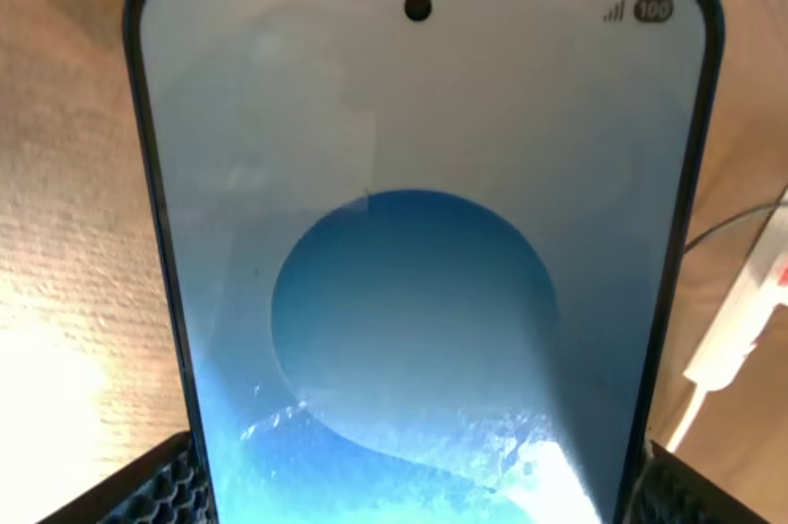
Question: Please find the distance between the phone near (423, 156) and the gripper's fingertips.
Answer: The gap is 57 mm.

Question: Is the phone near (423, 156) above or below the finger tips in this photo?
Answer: In the photo, the phone near (423, 156) is above the finger tips.

